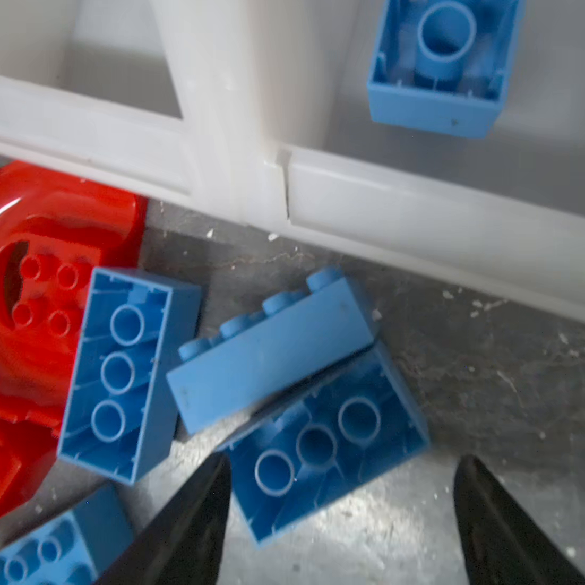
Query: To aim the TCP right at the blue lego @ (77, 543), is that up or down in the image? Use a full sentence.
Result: To point right at the blue lego @ (77, 543), the image-frame shift for the gripper is down.
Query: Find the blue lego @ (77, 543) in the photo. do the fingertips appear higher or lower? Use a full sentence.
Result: The fingertips are higher in the photo.
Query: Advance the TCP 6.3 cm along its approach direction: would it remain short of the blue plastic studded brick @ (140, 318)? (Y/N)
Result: N
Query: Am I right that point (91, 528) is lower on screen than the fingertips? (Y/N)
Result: Y.
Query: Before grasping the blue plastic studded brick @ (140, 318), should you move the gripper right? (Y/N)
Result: N
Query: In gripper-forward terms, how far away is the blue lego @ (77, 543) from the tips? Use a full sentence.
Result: The blue lego @ (77, 543) lies ahead of the gripper tips, along the gripper axis, by 1.3 cm.
